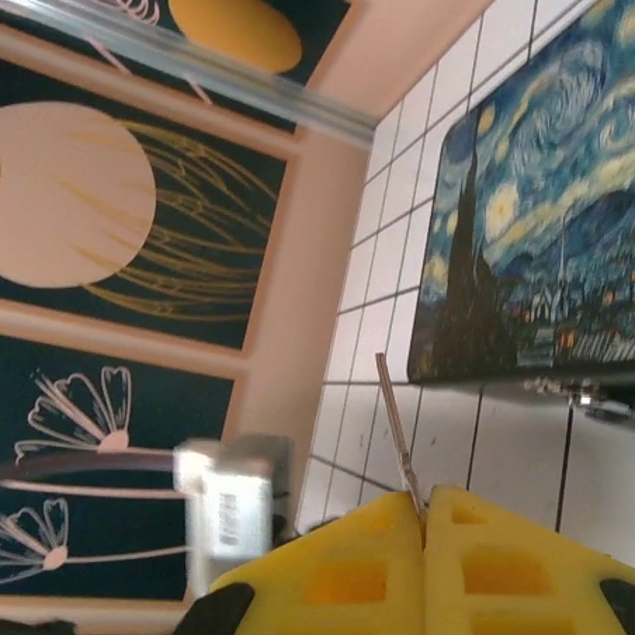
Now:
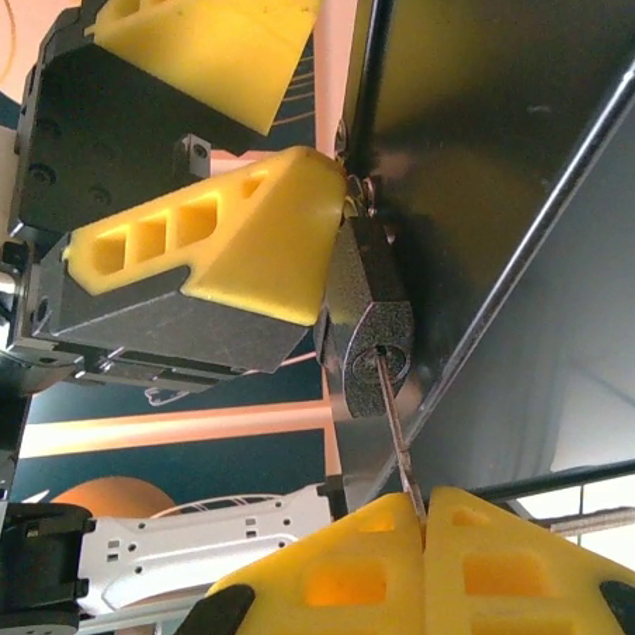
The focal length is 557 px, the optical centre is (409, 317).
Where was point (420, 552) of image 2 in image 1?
on the gripper
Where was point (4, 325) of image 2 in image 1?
out of view
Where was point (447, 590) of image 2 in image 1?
on the gripper
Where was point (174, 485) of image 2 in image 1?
out of view
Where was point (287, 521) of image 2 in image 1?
out of view
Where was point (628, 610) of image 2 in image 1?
on the gripper
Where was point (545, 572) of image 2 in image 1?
on the gripper
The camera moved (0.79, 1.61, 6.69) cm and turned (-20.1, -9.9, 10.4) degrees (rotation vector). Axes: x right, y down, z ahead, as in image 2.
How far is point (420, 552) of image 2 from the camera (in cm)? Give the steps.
In image 1: it moves with the camera, so can't triangulate
Depth: about 7.0 cm
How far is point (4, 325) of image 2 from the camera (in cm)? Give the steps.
In image 1: out of view, so can't triangulate
Depth: about 18.3 cm
